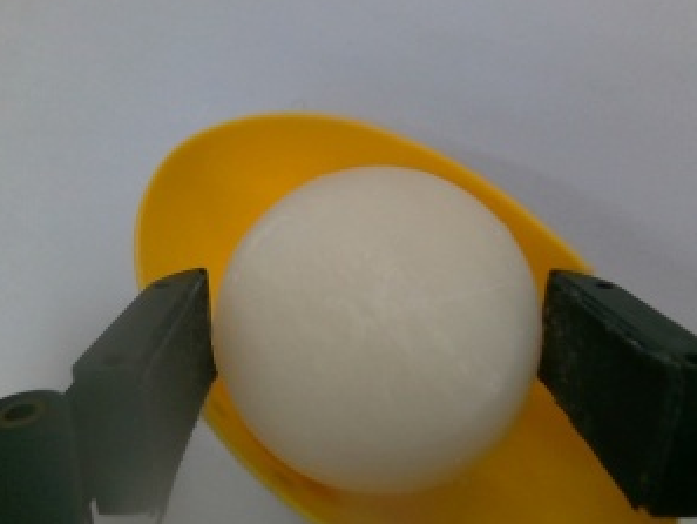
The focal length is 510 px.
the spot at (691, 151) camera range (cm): 16.5
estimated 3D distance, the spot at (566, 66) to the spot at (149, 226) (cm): 15.2
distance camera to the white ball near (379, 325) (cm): 7.3
